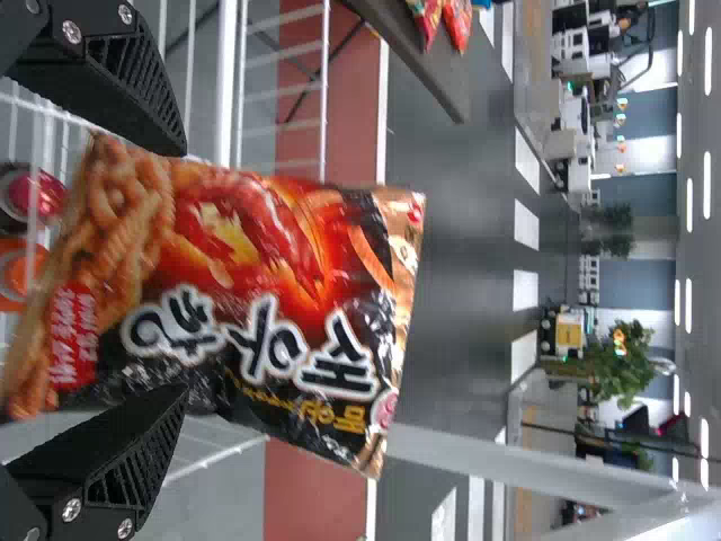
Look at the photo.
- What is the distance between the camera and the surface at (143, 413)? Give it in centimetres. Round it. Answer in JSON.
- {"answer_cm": 13}
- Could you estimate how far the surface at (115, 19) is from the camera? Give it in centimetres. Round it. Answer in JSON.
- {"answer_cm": 11}
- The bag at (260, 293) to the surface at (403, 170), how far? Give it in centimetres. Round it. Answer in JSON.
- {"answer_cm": 267}
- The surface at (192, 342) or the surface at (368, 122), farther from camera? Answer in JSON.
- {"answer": "surface at (368, 122)"}
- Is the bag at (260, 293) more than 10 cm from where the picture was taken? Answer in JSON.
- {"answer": true}
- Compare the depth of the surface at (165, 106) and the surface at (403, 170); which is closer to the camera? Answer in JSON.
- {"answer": "surface at (165, 106)"}
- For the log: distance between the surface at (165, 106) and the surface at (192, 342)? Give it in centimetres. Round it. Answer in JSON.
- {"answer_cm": 13}
